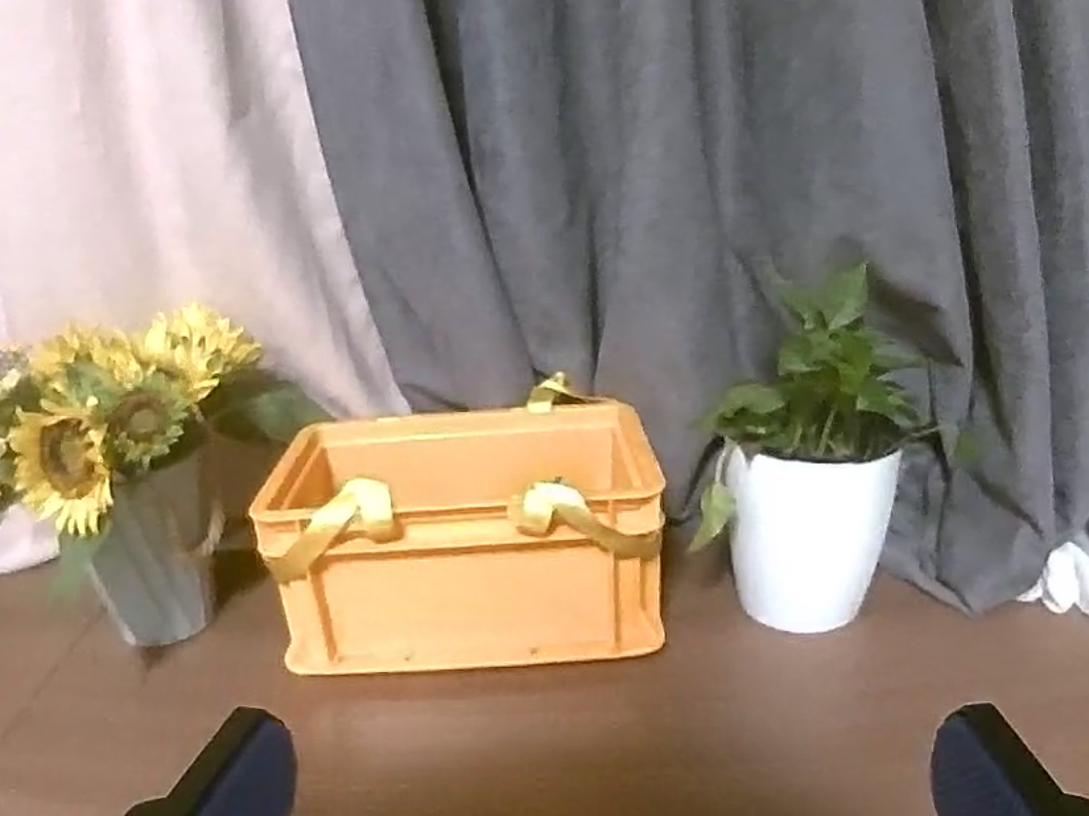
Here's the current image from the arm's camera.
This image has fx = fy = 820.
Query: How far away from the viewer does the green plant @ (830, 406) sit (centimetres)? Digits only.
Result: 57.3
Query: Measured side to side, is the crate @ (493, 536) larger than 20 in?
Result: No
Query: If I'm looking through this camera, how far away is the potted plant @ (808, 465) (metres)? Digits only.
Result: 0.553
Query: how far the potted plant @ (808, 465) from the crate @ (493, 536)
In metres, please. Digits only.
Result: 0.221
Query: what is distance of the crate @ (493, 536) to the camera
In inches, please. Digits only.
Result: 21.3
